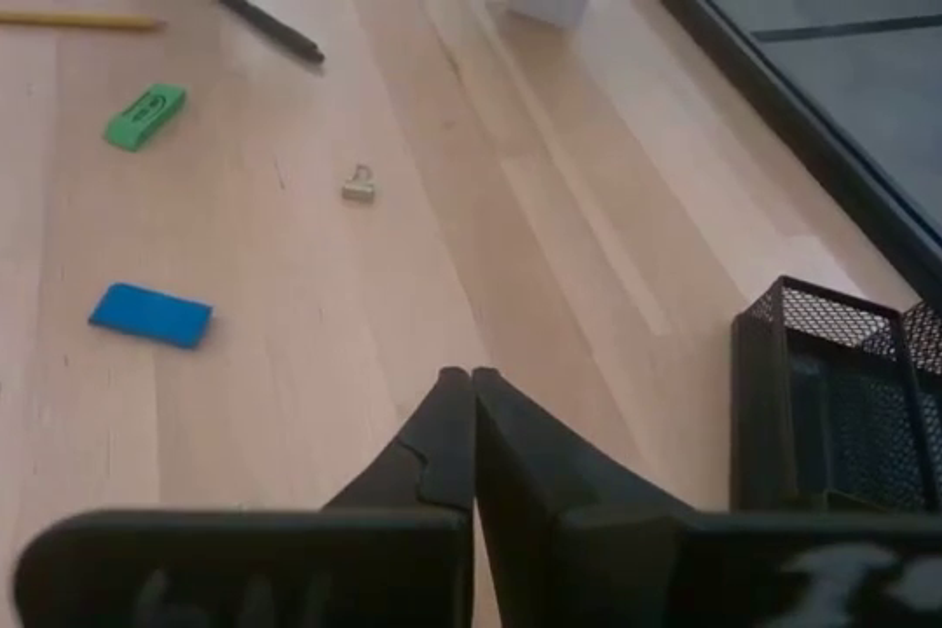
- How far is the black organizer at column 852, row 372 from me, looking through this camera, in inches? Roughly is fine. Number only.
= 10
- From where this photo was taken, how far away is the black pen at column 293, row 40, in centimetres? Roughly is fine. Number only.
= 36
